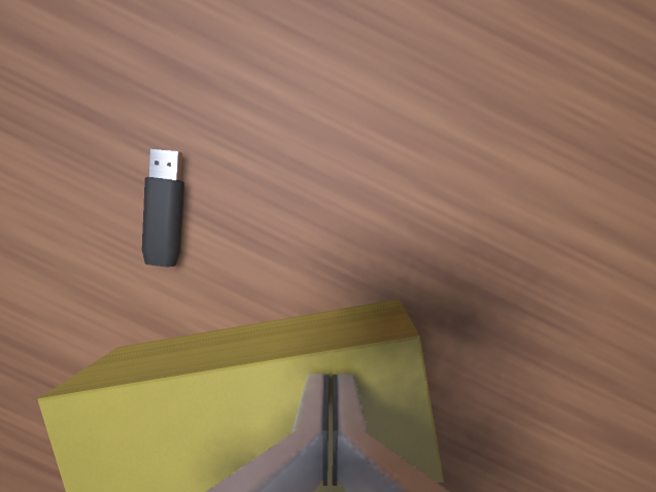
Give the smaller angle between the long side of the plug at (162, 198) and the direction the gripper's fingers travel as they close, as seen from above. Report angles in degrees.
84°
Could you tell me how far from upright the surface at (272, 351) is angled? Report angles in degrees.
0°
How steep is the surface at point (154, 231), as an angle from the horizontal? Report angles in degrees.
0°
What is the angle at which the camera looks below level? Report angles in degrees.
82°
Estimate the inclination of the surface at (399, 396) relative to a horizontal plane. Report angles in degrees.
0°
